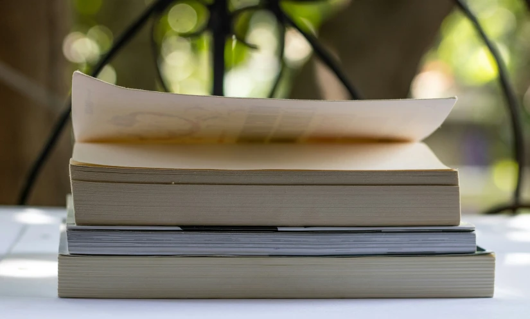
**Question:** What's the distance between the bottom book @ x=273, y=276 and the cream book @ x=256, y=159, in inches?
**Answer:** about 2 in

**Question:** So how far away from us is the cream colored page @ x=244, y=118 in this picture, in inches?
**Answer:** about 15 in

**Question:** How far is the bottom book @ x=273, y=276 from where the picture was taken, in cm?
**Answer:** about 37 cm

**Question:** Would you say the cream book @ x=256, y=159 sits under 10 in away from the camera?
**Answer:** no

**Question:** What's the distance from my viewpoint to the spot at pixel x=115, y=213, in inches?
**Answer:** about 14 in

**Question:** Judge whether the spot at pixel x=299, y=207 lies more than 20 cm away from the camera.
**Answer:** yes

